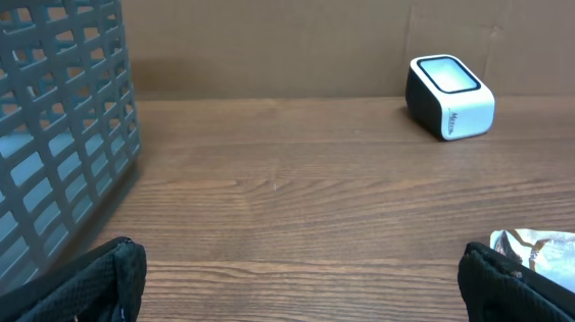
For the next grasp on the grey slatted basket seen at [56, 132], shift left or shift right?
Left
